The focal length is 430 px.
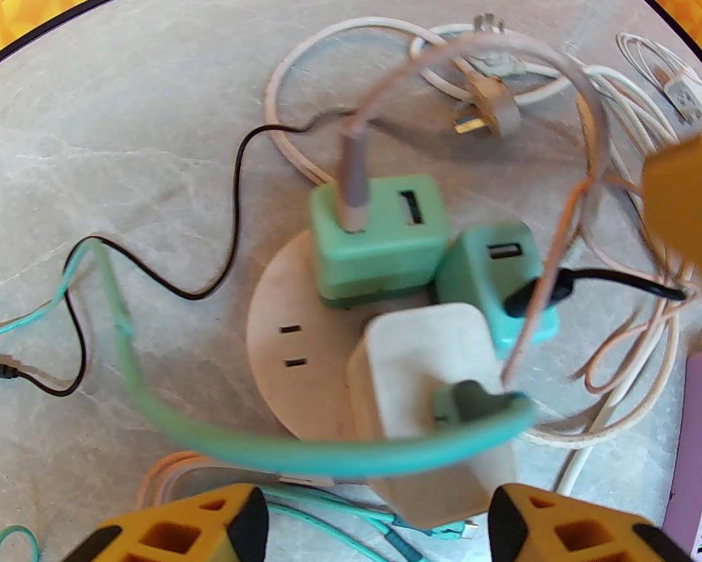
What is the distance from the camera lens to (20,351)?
0.168 m

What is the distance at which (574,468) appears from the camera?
0.170m

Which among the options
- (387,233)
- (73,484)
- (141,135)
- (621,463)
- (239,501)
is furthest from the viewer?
(141,135)

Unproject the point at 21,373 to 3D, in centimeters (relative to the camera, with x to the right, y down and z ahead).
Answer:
(-16.8, 4.6, 16.0)

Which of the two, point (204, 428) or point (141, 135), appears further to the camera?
point (141, 135)

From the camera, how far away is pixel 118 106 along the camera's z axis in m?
0.223

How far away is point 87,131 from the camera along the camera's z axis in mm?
216

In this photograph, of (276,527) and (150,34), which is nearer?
(276,527)

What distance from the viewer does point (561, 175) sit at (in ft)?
0.755

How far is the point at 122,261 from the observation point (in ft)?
0.622

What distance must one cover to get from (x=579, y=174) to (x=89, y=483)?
32.1 centimetres

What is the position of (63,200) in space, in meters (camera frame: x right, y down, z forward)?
(-0.166, -0.047, 0.198)

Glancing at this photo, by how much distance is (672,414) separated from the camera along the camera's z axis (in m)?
0.184

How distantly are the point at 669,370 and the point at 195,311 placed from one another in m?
0.261

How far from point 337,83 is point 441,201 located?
0.152 metres

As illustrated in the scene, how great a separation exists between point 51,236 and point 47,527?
15.7cm

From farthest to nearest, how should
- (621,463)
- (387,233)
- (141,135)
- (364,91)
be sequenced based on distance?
(364,91) → (141,135) → (621,463) → (387,233)

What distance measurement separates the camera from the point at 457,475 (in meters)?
0.092

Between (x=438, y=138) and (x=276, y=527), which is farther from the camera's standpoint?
(x=438, y=138)

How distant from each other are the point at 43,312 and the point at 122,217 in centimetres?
6.7

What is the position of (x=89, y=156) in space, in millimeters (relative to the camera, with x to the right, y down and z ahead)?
(-158, -75, 209)

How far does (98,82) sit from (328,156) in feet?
0.596

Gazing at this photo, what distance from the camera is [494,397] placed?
0.091 meters
